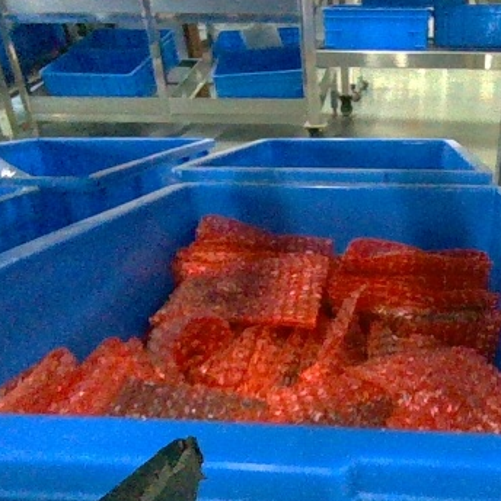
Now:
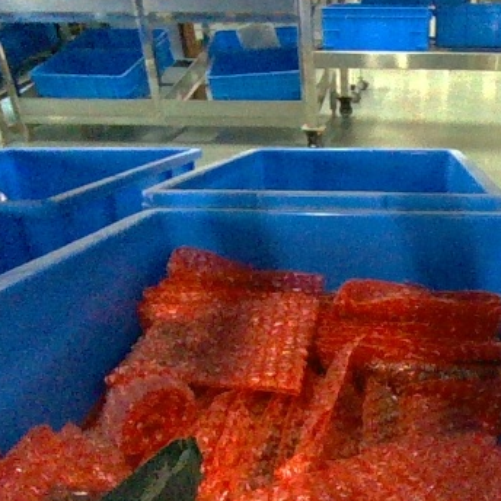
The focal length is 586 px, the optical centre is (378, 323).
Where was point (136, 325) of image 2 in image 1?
[170, 280]
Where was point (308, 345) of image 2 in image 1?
[321, 292]
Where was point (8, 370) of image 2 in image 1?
[78, 301]
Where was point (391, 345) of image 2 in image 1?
[391, 293]
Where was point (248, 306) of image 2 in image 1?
[268, 263]
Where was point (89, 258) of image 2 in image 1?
[135, 217]
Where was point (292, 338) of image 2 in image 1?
[307, 286]
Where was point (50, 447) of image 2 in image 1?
[121, 353]
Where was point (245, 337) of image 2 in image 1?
[267, 286]
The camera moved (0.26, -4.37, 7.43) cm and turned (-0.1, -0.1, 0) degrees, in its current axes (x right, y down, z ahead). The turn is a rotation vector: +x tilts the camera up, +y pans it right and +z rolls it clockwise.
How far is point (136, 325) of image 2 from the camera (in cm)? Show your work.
In image 1: (170, 280)
Lens distortion: small
Without the rotation = (170, 280) rotated by (0.1, 0.1, 0) degrees = (171, 279)
Shift in y = 279 - 325 = -46 px
Pixels from centre = 279 - 323 = -44 px
Depth = (focal length * move down - pixels from centre * move ahead) / shift = (586 * (-4.37) - (-44) * 7.43) / (-46) = (-2560.82 - (-326.92)) / (-46) = -2233.9 / (-46) = 48.6 cm
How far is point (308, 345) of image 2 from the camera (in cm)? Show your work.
In image 1: (321, 292)
Lens distortion: small
Without the rotation = (321, 292) rotated by (0.1, 0.1, 0) degrees = (322, 291)
Shift in y = 291 - 345 = -54 px
Pixels from centre = 291 - 323 = -32 px
Depth = (focal length * move down - pixels from centre * move ahead) / shift = (586 * (-4.37) - (-32) * 7.43) / (-54) = (-2560.82 - (-237.76)) / (-54) = -2323.06 / (-54) = 43.0 cm
